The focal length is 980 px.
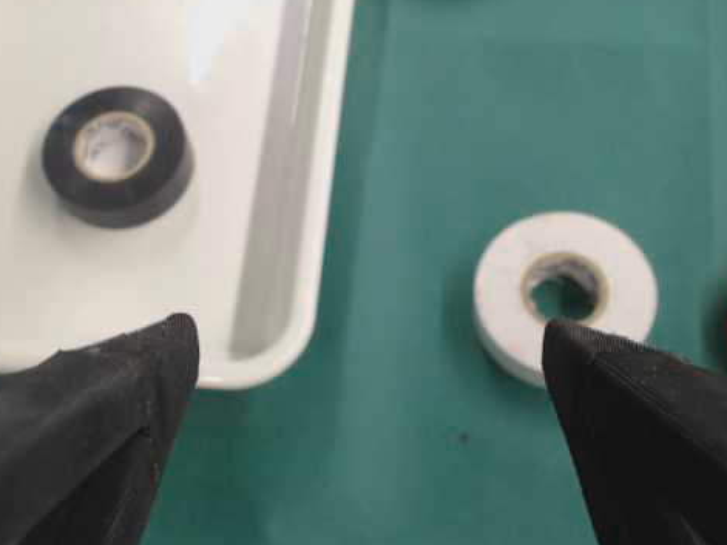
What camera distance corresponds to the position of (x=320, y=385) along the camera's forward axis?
42.9 centimetres

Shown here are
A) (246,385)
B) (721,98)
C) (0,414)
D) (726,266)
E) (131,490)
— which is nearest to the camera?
(0,414)

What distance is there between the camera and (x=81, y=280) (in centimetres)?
45.5

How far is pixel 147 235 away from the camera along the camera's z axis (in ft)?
1.52

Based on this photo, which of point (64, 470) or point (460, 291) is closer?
point (64, 470)

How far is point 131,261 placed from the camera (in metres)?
0.46

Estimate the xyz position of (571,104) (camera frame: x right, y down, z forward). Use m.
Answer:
(0.102, -0.083, 0.486)

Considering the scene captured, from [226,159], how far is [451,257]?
12.0 centimetres

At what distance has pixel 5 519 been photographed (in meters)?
0.10

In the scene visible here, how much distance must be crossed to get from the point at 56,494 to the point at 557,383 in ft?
0.27

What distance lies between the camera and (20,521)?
0.10m

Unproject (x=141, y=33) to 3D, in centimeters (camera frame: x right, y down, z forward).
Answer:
(-11.6, -12.4, 51.3)

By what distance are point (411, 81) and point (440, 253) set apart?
0.320 feet

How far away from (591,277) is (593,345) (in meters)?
0.30

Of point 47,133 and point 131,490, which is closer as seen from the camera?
point 131,490

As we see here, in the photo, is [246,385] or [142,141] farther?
[142,141]

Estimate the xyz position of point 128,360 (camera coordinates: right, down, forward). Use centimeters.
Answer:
(-3.2, 1.2, 13.3)

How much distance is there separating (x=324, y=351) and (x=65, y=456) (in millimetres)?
326

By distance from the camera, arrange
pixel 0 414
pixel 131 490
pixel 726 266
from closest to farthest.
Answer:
pixel 0 414, pixel 131 490, pixel 726 266

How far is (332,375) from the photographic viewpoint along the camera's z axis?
0.43 metres

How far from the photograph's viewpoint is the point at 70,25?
516 mm

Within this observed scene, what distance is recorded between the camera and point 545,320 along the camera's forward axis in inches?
16.78

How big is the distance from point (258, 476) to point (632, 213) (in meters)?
0.21
